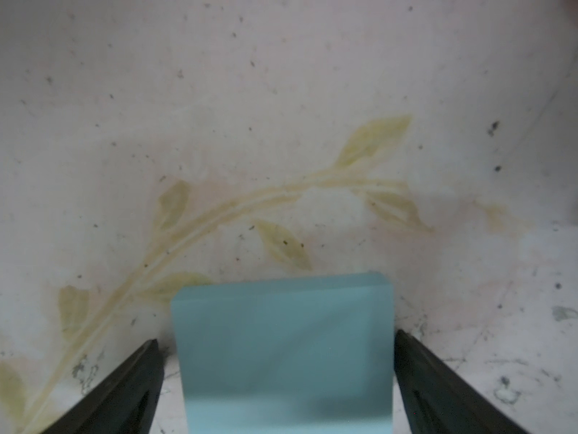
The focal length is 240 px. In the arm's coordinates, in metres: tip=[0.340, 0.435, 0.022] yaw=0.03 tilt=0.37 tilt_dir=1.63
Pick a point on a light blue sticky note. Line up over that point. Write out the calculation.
Light blue sticky note: pixel (286, 347)
Spot straight below the gripper: (278, 351)
Offset right in the picture ≈ 0.002 m
Offset up in the picture ≈ 0.007 m
Picture right, in the arm's axes = (cos(yaw), sin(yaw)) = (cos(0.03), sin(0.03)) = (1.000, 0.030)
Picture up, in the arm's axes = (-sin(yaw), cos(yaw)) = (-0.030, 1.000)
Move = offset right × picture right + offset up × picture up = 0.002 × (1.000, 0.030) + 0.007 × (-0.030, 1.000) = (0.002, 0.007) m
Goal = tip + move = (0.340, 0.435) + (0.002, 0.007) = (0.342, 0.442) m
Distance to move = √(0.002² + 0.007²) = 0.007 m
Lined up before moving (within 0.02 m)? 0.007 < 0.02, so yes
